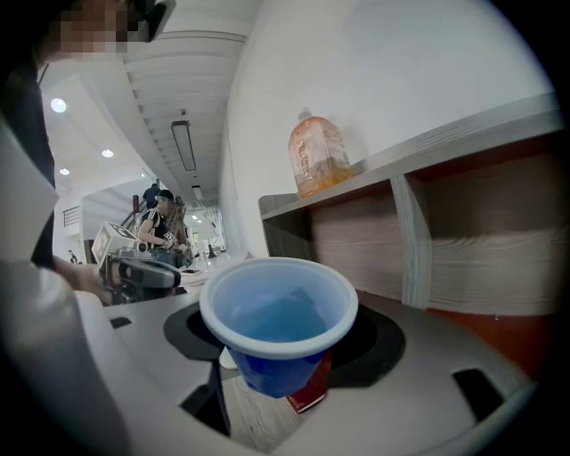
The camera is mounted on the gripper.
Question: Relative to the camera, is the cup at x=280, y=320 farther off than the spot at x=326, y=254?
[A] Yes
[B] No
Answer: [B]

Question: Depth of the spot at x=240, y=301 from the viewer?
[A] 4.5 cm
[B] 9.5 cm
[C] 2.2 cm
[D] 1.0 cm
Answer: [B]

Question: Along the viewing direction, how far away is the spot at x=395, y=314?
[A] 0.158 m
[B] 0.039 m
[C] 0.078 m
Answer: [A]

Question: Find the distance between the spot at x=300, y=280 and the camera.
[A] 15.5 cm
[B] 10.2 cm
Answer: [B]

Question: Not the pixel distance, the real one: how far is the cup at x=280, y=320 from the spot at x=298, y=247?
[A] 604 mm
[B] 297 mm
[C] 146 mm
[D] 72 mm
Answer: [B]

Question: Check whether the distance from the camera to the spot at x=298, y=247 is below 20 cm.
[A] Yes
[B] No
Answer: [B]

